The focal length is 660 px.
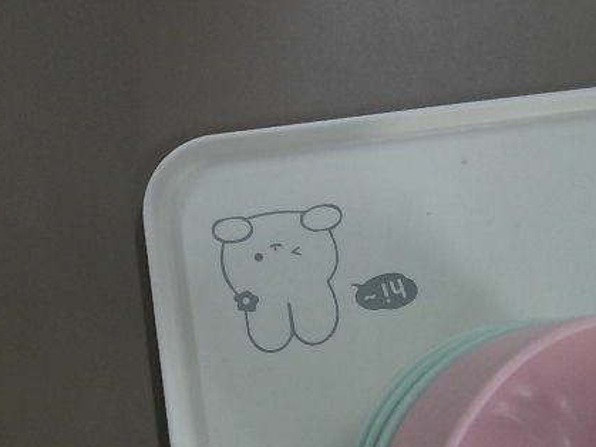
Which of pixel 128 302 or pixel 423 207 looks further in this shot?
pixel 423 207

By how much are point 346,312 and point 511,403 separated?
0.08m

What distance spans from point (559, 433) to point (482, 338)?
50mm

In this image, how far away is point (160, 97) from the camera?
1.018 feet

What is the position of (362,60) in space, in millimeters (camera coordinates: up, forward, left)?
(78, 324, -30)

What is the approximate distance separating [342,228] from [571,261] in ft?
0.35

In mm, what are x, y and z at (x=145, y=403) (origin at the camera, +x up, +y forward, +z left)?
(-79, 282, 66)

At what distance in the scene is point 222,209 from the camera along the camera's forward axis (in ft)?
0.99

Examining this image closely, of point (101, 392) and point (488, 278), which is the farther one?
point (488, 278)

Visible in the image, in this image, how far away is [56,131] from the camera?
0.30 meters

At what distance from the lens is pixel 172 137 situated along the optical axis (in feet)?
1.01

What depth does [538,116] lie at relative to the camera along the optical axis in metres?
0.33

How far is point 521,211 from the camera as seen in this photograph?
1.038 ft

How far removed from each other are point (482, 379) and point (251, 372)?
110mm

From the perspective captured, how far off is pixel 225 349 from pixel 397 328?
0.256 ft

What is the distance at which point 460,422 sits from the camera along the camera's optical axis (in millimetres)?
202

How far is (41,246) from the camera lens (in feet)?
0.96

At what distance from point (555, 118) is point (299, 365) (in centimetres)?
17.0

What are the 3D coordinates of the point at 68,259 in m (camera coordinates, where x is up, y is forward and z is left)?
(-0.016, 0.291, 0.103)

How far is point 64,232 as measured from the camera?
0.29m
